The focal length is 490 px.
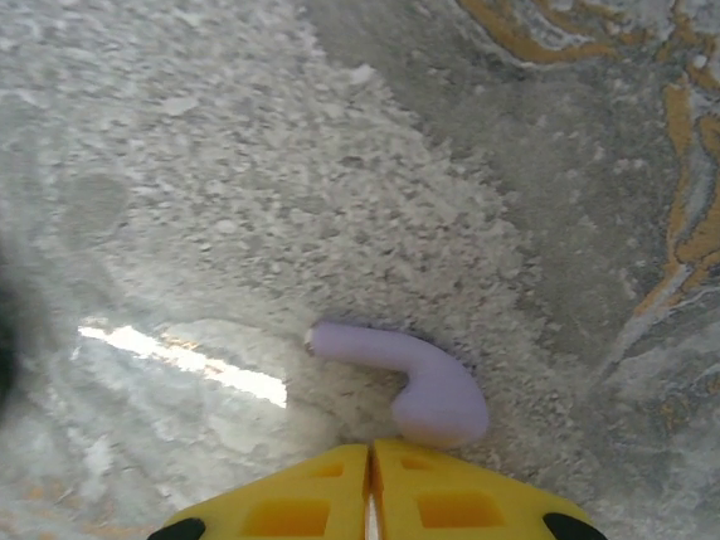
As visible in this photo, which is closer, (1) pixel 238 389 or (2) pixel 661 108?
(2) pixel 661 108

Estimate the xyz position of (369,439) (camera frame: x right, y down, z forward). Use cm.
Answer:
(0.2, 3.2, 9.2)

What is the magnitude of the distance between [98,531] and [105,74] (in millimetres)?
93

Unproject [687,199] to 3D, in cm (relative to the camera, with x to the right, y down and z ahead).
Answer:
(5.0, -1.1, 7.4)

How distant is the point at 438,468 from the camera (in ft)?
0.250

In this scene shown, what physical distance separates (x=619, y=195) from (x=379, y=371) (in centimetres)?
4.9

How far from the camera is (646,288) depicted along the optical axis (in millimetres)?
78

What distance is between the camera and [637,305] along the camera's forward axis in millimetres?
79

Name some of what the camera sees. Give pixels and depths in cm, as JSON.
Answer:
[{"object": "lilac earbud", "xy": [443, 393], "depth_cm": 8.3}]

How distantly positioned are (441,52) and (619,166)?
3.2 cm

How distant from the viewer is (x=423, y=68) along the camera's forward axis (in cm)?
7.4

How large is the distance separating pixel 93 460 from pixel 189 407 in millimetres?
26

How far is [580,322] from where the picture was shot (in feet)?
0.266

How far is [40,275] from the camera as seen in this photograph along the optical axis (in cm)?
9.0

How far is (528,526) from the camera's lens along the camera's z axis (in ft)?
0.195

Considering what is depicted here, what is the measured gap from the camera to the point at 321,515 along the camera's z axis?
71 millimetres
